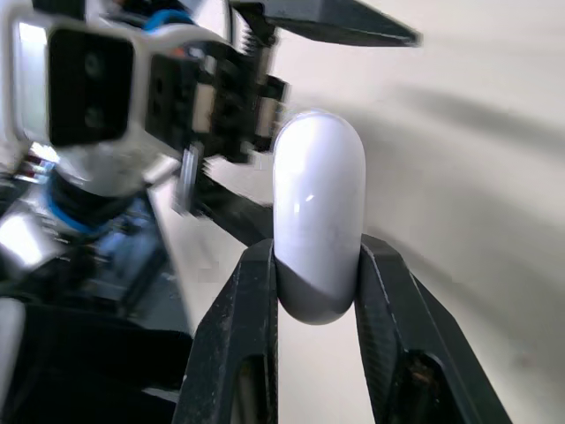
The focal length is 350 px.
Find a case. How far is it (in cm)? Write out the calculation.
Location: (318, 203)
Edges: (317, 324), (320, 112)
Size in pixels = sqrt((320 - 317)^2 + (324 - 112)^2) = 212 px
Physical size ≈ 5.0 cm
Depth = focal length * physical size / size in pixels = 350 * 5.0 / 212 = 8.3 cm
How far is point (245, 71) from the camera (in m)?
0.15
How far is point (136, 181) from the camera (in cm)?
26.6
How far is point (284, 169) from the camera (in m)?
0.08
